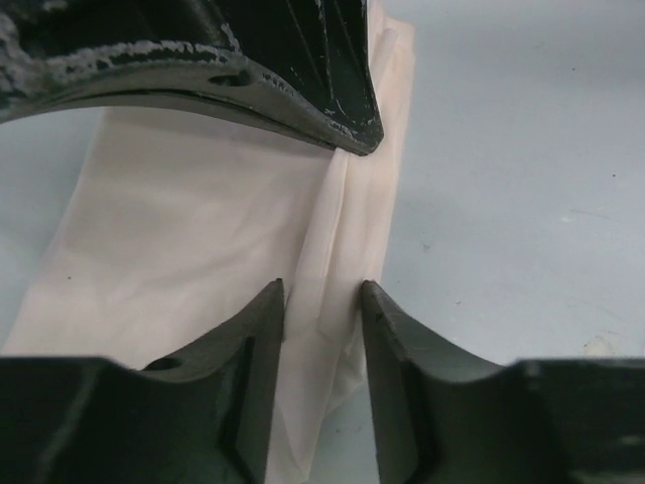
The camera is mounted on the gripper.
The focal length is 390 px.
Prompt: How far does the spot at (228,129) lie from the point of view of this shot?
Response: I'd say 169 mm.

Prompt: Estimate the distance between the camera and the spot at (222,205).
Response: Its depth is about 164 mm.

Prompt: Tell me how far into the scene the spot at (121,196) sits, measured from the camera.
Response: Depth: 169 mm.

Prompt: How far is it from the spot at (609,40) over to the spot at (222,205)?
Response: Estimated: 172 mm.

